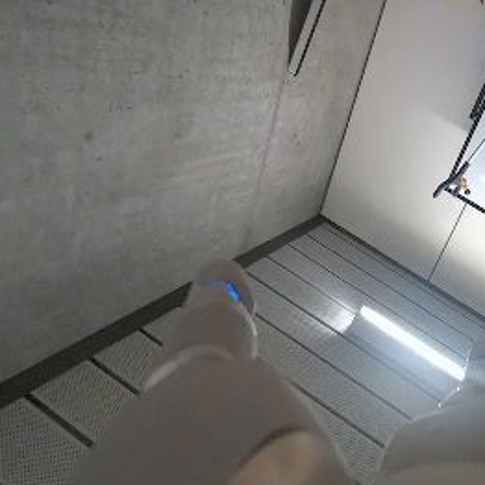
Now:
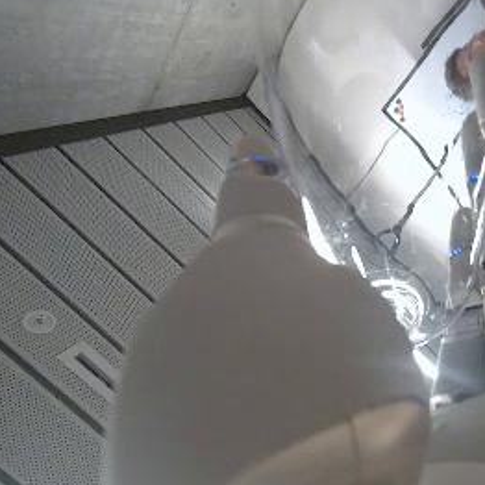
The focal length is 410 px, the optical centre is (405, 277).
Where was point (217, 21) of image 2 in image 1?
[287, 161]
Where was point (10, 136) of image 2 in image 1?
[145, 308]
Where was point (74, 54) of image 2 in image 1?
[185, 227]
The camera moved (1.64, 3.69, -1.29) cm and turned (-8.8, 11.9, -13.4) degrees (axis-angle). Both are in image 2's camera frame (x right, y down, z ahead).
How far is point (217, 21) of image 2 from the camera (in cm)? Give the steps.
In image 1: (287, 161)
Lens distortion: small, but non-square pixels can throw off triangulation
Estimated depth: about 190.1 cm
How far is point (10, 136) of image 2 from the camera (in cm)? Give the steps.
In image 1: (145, 308)
Lens distortion: small, but non-square pixels can throw off triangulation
Estimated depth: about 143.1 cm
